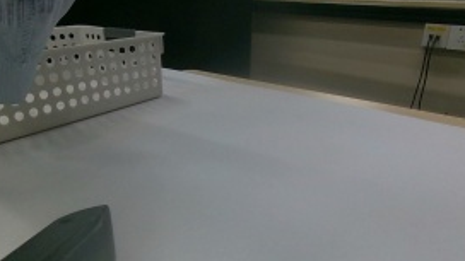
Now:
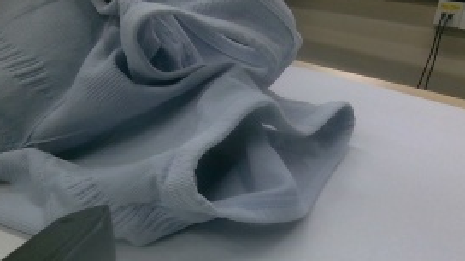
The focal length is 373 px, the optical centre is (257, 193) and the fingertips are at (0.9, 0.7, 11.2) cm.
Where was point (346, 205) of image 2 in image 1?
[337, 215]
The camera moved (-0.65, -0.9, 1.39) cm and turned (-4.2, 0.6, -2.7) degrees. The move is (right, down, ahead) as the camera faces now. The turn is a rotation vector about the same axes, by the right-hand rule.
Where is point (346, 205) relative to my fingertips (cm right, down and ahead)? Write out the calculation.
In image 1: (337, 215)
Lens distortion: small
Corrected for the turn = (337, 215) rotated by (4.2, -0.6, 2.7) degrees = (332, 191)
Disparity in x = 332 - 346 = -14 px
Pixels from centre = 332 - 257 = 75 px
Depth = (focal length × move right - pixels from centre × move ahead) / disparity = (373 × (-0.65) - 75 × 1.39) / (-14) = (-242.45 - 104.25) / (-14) = -346.7 / (-14) = 24.8 cm
Right of the camera = (x - centre x) × depth / focal length = (346 - 257) × 24.8 / 373 = 5.9 cm
Down from the camera = (y - centre y) × depth / focal length = (205 - 193) × 24.8 / 373 = 0.8 cm
From the fingertips = (right, down, depth) - fingertips = (5.9, 0.8, 24.8) - (0.9, 0.7, 11.2) = (5.0, 0.1, 13.6) cm
Would closing now pinch that exact spot? no
